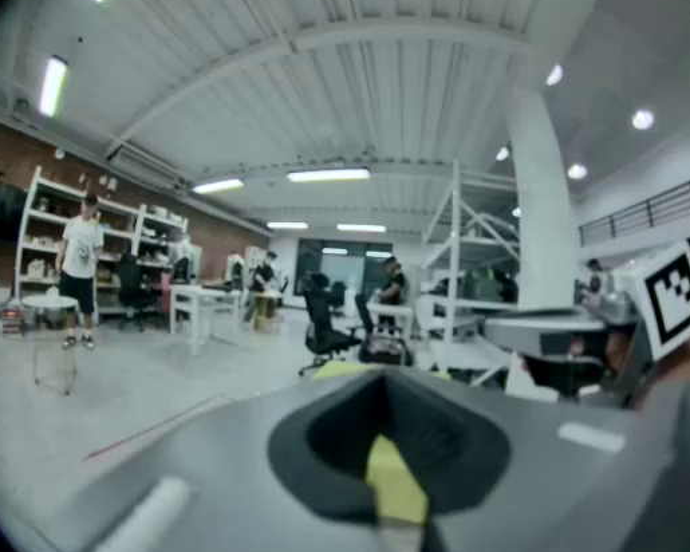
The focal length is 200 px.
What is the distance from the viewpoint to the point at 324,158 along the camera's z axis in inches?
111.23

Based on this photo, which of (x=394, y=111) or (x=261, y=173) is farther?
(x=261, y=173)

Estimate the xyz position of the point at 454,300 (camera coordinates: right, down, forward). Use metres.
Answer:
(0.655, 0.155, 1.091)

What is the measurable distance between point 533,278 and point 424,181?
8.861ft

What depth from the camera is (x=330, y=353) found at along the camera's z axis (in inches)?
79.09

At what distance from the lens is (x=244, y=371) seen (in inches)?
82.89

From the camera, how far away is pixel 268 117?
2000 millimetres

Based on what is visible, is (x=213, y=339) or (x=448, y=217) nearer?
(x=448, y=217)

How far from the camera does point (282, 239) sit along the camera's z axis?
5568 millimetres

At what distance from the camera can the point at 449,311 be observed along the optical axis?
1103 millimetres

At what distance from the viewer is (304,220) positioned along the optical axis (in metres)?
5.056

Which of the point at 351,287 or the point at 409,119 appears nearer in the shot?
the point at 409,119

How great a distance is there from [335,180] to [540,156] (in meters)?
3.173

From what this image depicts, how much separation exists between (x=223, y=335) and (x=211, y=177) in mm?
3029

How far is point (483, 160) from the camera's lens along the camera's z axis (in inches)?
81.52

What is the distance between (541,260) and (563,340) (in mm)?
1155

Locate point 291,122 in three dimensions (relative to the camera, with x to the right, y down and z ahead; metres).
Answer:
(-0.707, -1.828, 2.087)

